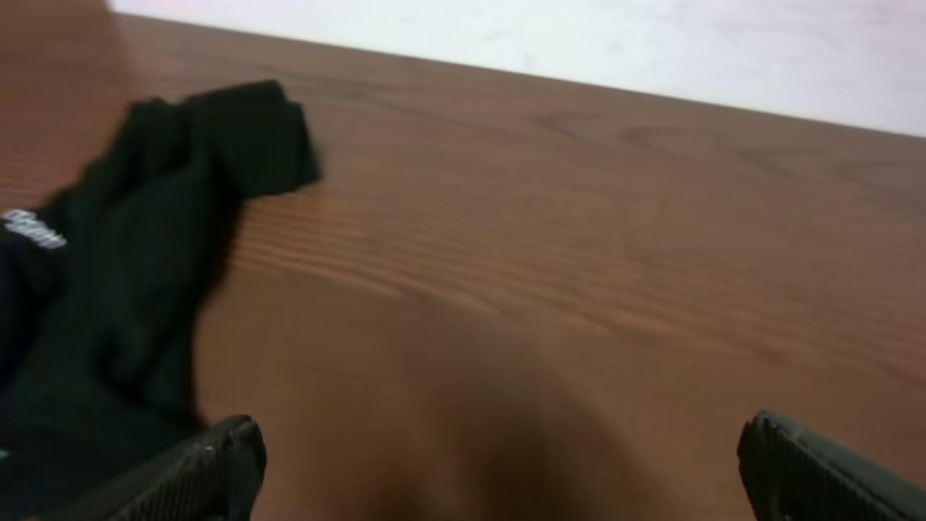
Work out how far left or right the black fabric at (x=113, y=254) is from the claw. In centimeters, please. Left by 20.2 cm.
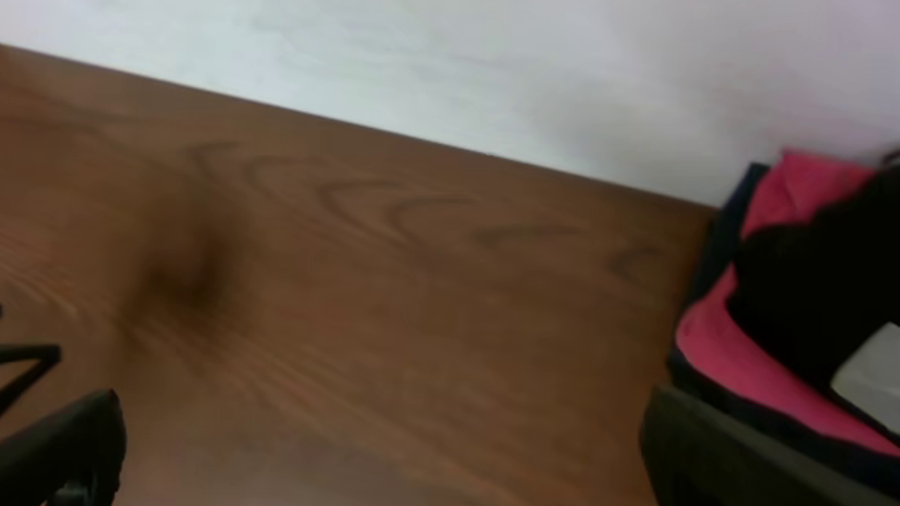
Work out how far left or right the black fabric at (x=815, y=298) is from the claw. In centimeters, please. Right by 28.1 cm.
